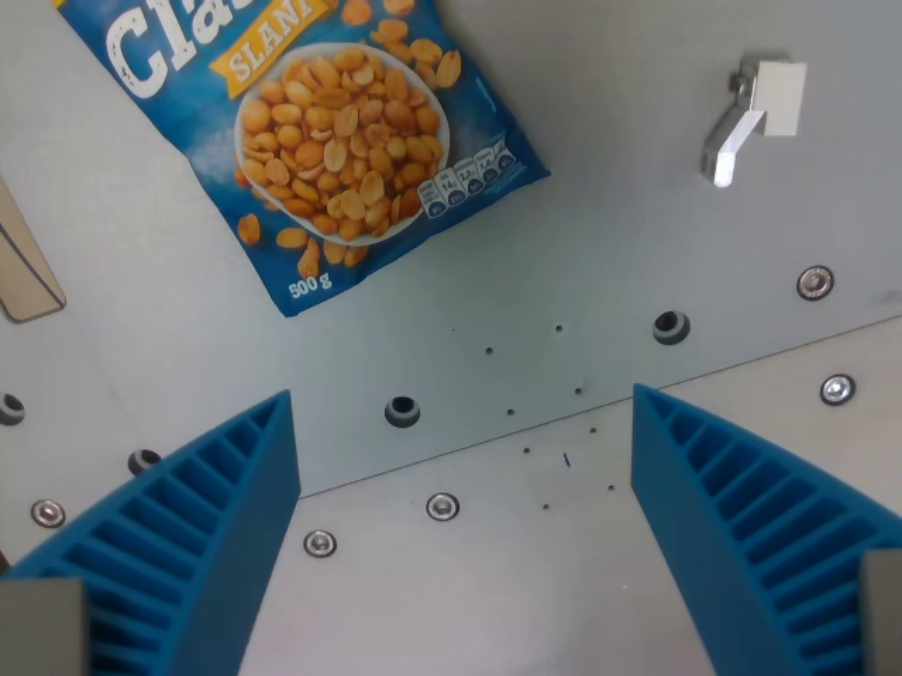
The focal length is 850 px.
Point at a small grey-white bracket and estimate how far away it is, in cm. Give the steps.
Position in the image: (768, 88)
Opposite edges: (729, 111), (786, 136)
Span in the image = √((786 - 729)² + (136 - 111)²) = 62 px
Physical span ≈ 2.6 cm
Depth = focal length × physical span / span in the image = 850 × 2.6 / 62 = 35.6 cm
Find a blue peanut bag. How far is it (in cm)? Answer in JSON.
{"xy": [343, 134], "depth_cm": 35.2}
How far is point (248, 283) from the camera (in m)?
0.400
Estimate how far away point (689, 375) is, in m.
0.428
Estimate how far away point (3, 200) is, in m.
0.380
